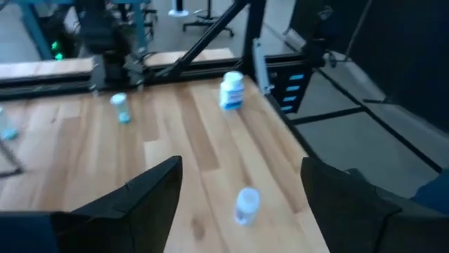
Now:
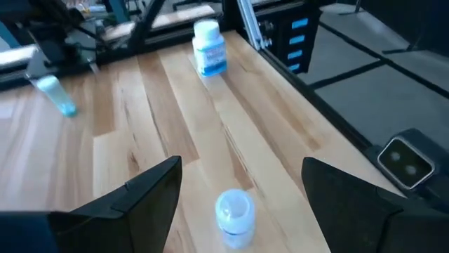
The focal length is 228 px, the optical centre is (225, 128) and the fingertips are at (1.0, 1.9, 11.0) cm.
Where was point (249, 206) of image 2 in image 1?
[257, 198]
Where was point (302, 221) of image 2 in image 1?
[284, 217]
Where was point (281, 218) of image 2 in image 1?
[271, 213]
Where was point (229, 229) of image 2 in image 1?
[245, 210]
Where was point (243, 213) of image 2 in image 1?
[254, 202]
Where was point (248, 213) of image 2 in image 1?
[256, 202]
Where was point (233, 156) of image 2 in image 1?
[243, 171]
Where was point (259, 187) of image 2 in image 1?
[259, 192]
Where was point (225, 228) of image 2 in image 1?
[243, 209]
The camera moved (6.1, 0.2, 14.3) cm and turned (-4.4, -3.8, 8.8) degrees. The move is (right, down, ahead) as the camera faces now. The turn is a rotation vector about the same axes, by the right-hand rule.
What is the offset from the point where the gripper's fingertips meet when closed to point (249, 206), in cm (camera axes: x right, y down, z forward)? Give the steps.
Same point in image 1: (257, 198)
Lens distortion: small
Corrected for the turn = (257, 198) rotated by (4.4, 3.8, -8.8) degrees = (281, 173)
Disparity in y = 173 - 206 = -33 px
Pixels from centre = 173 - 128 = 45 px
Depth = (focal length * move down - pixels from centre * move ahead) / disparity = (228 * 0.2 - 45 * 14.3) / (-33) = (45.6 - 643.5) / (-33) = -597.9 / (-33) = 18.1 cm
Right of the camera = (x - centre x) * depth / focal length = (249 - 225) * 18.1 / 228 = 1.9 cm
Down from the camera = (y - centre y) * depth / focal length = (206 - 128) * 18.1 / 228 = 6.2 cm
From the fingertips = (right, down, depth) - fingertips = (1.9, 6.2, 18.1) - (1.0, 1.9, 11.0) = (0.9, 4.3, 7.1) cm
Would closing now pinch that exact spot? no
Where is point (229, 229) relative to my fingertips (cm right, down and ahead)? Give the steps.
Same point in image 1: (245, 210)
Lens distortion: small
Corrected for the turn = (245, 210) rotated by (4.4, 3.8, -8.8) degrees = (271, 186)
Disparity in y = 186 - 229 = -43 px
Pixels from centre = 186 - 128 = 58 px
Depth = (focal length * move down - pixels from centre * move ahead) / disparity = (228 * 0.2 - 58 * 14.3) / (-43) = (45.6 - 829.4) / (-43) = -783.8 / (-43) = 18.2 cm
Right of the camera = (x - centre x) * depth / focal length = (229 - 225) * 18.2 / 228 = 0.3 cm
Down from the camera = (y - centre y) * depth / focal length = (229 - 128) * 18.2 / 228 = 8.1 cm
From the fingertips = (right, down, depth) - fingertips = (0.3, 8.1, 18.2) - (1.0, 1.9, 11.0) = (-0.7, 6.2, 7.2) cm
Would closing now pinch that exact spot? no
